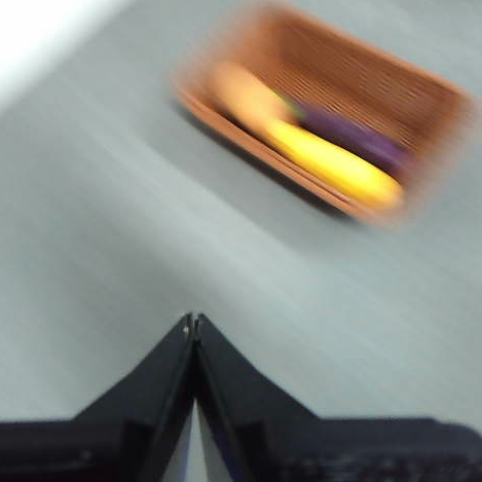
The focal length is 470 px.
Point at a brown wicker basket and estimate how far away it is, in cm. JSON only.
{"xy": [301, 56], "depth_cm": 62.2}
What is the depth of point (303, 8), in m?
0.68
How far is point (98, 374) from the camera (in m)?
0.50
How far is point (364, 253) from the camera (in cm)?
50.4
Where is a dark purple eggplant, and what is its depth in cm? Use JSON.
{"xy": [331, 126], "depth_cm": 53.2}
